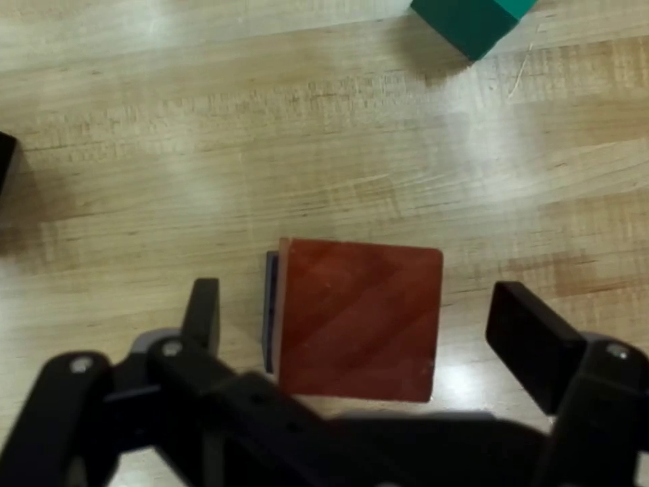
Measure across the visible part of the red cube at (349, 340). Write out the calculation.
True size ≈ 5.0 cm
Edges: (346, 397), (356, 242)
Size in the image = √((356 - 346)² + (397 - 242)²) = 155 px
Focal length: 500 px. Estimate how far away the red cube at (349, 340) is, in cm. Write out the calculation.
Distance = focal length · true size / size in the image = 500 · 5.0 / 155 = 16.1 cm
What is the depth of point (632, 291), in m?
0.263
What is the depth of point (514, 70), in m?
0.258
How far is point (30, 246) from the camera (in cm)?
25.6
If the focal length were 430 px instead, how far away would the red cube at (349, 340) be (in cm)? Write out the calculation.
Distance = focal length · true size / size in the image = 430 · 5.0 / 155 = 13.9 cm
